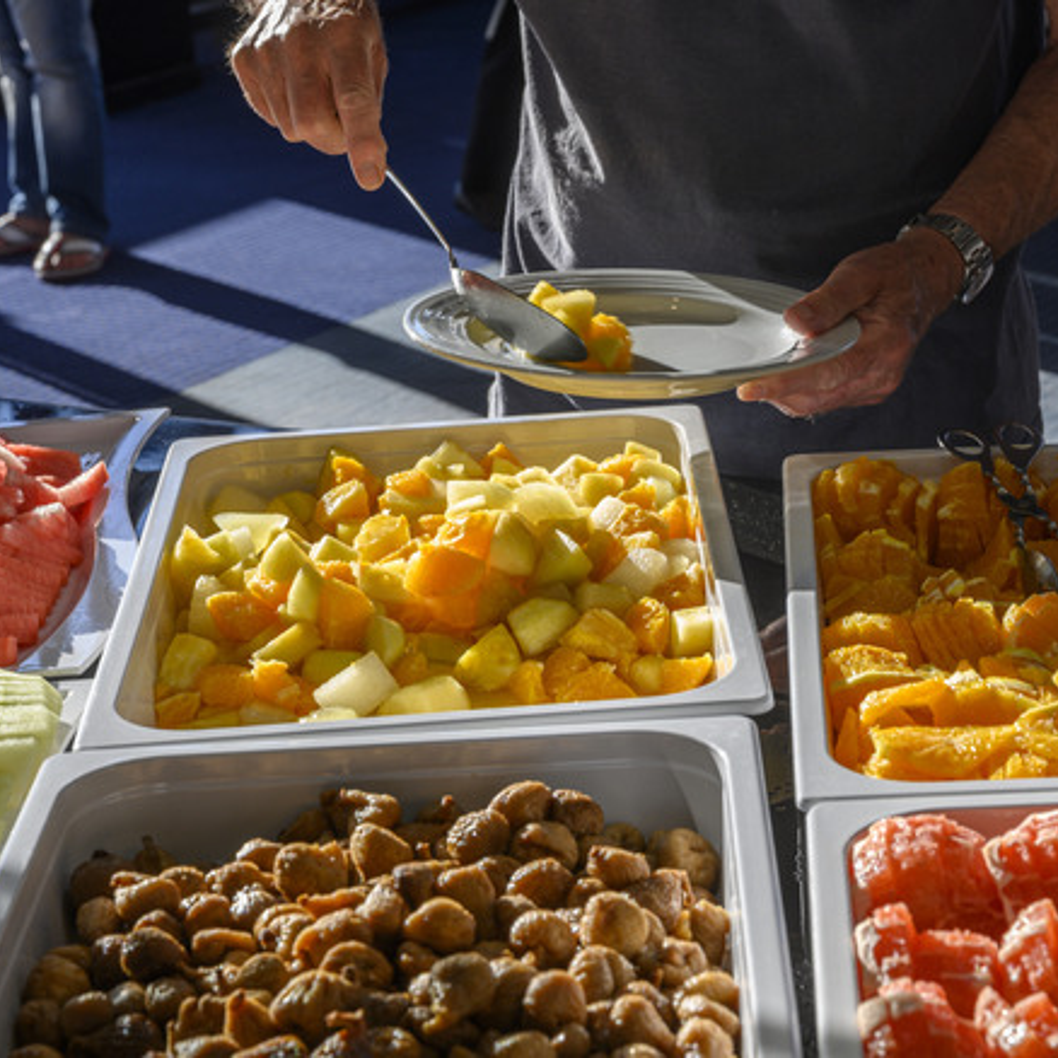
- the rectangular serving dish at (392, 455) longest visible dimension: 0.35 m.
- the white plate at (660, 332) longest dimension: 0.25 m.
- lens-to-rectangular serving dish at (392, 455) distance: 1.62 m.
